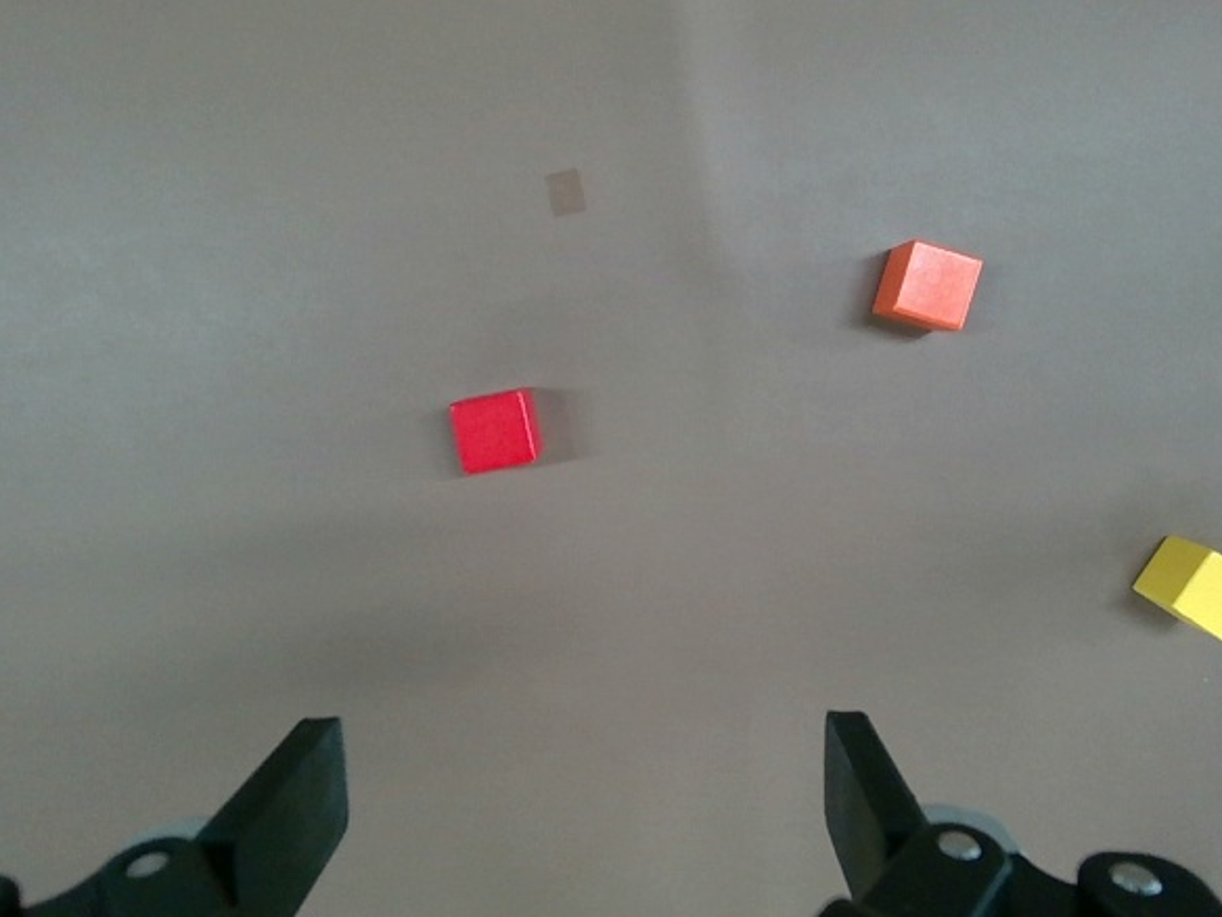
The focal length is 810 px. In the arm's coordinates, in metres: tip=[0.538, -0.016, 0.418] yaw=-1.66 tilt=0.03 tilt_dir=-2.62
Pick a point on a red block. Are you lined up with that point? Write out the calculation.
Red block: pixel (496, 430)
Going straight down, the gripper lands at: (616, 443)
Offset right in the image ≈ -0.078 m
Offset up in the image ≈ 0.017 m
Image right, in the arm's axes = (cos(yaw), sin(yaw)) = (cos(-1.66), sin(-1.66)) = (-0.089, -0.996)
Image up, in the arm's axes = (-sin(yaw), cos(yaw)) = (0.996, -0.089)
Move = offset right * image right + offset up * image up = -0.078 * (-0.089, -0.996) + 0.017 * (0.996, -0.089) = (0.024, 0.076) m
Target = tip + move = (0.538, -0.016) + (0.024, 0.076) = (0.562, 0.060) m
Distance to move = sqrt(0.024^2 + 0.076^2) = 0.080 m
Lined up (within 0.02 m)? 0.080 >= 0.02, so no
